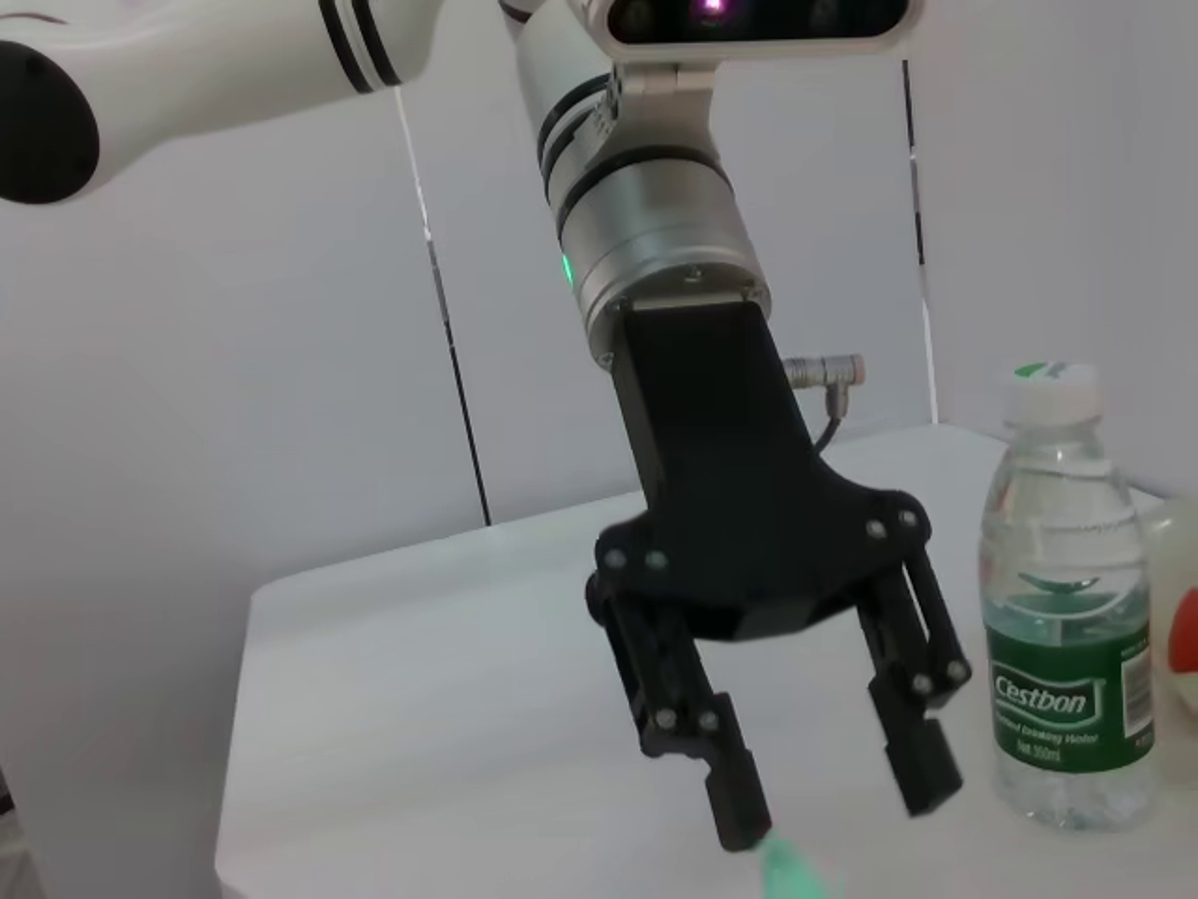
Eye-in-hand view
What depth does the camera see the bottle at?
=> Maybe 16.3 inches.
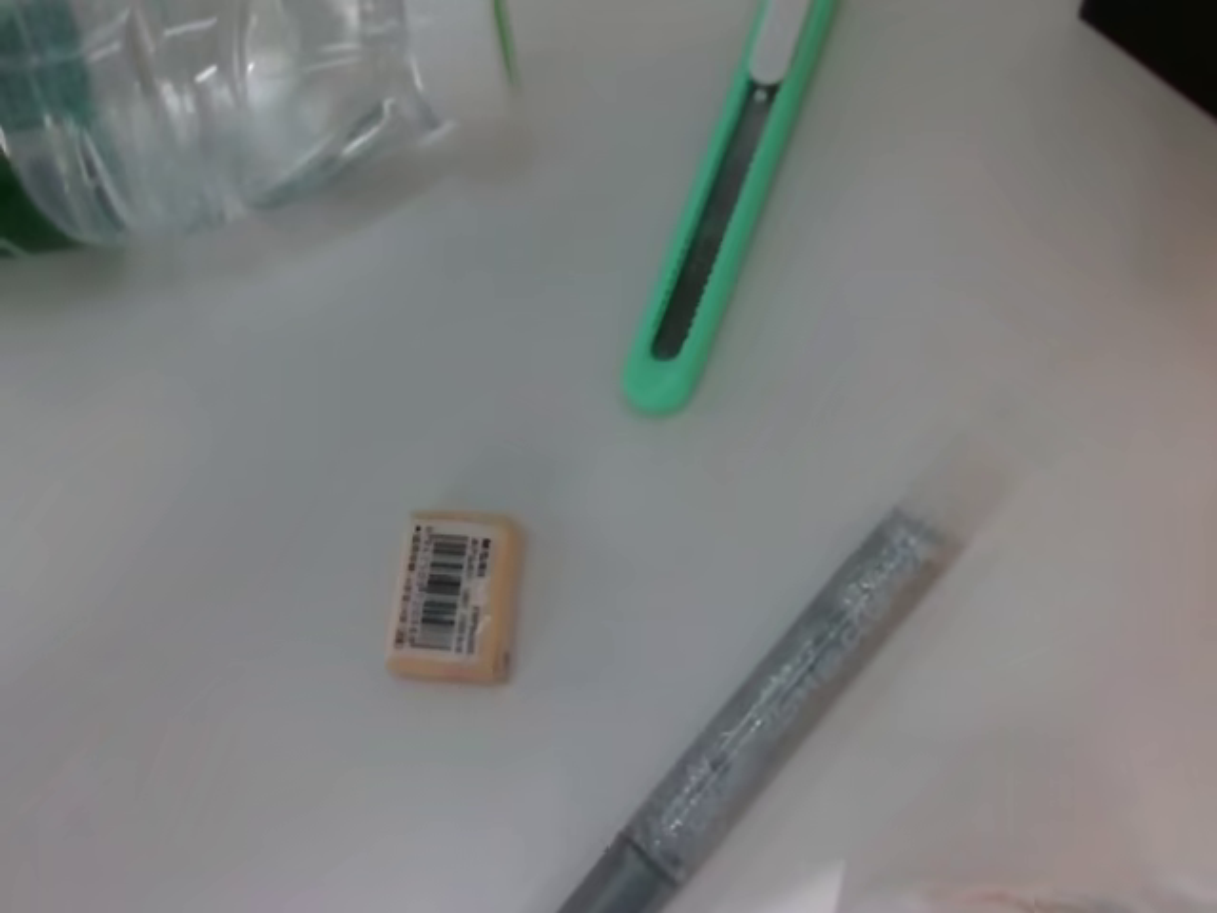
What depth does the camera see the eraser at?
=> Maybe 8.8 inches.
